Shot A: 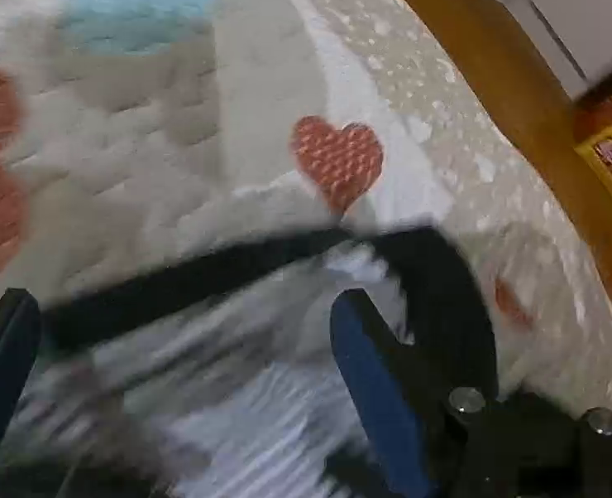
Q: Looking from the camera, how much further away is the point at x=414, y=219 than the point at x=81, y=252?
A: By about 62 millimeters.
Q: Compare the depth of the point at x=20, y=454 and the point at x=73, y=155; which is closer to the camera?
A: The point at x=20, y=454 is closer to the camera.
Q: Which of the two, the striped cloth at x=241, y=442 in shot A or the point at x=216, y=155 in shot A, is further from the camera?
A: That's the point at x=216, y=155 in shot A.
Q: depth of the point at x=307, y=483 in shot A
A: 165 millimeters from the camera.
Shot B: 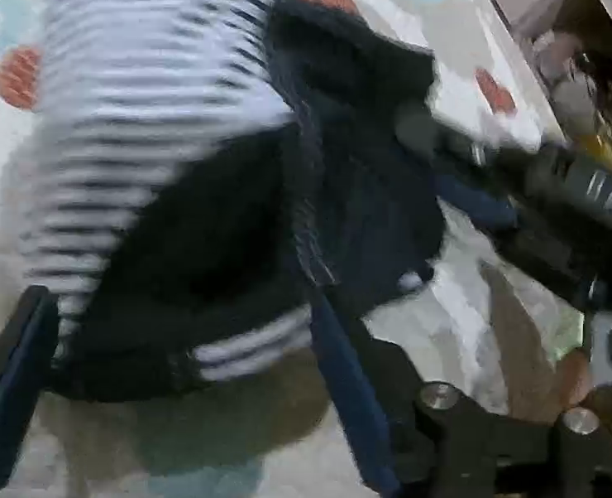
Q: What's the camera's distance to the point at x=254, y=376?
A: 177 millimeters or so.
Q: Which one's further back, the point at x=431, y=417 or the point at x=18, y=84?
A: The point at x=18, y=84, I'd say.
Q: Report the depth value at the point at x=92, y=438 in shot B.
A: The depth is 144 millimeters.
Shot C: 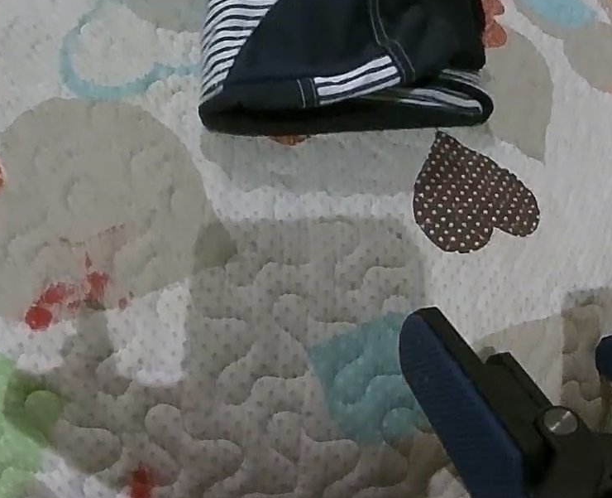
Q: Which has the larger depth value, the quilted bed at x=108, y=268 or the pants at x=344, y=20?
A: The pants is more distant.
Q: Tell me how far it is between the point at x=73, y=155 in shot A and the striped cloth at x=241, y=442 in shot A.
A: I get 118 millimeters.
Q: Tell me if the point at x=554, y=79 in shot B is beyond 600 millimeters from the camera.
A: Yes
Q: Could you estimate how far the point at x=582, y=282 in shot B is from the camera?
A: Somewhere near 208 millimeters.
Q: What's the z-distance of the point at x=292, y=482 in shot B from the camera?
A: The depth is 176 millimeters.
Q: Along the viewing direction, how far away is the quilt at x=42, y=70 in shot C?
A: I'd estimate 226 millimeters.
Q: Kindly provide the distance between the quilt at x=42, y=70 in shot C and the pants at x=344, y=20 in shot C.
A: My estimate is 158 millimeters.
